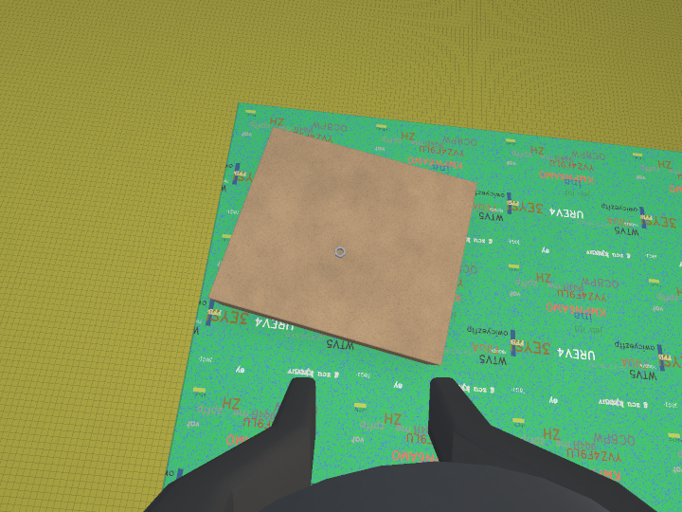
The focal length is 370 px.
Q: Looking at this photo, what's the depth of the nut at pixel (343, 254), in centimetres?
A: 36 centimetres
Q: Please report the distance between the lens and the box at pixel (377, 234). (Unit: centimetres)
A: 37 centimetres
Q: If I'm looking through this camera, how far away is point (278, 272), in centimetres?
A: 36 centimetres
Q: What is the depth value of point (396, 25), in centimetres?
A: 141 centimetres
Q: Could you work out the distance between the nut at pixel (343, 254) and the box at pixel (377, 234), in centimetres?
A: 4 centimetres
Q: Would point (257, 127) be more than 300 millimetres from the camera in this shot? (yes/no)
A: yes
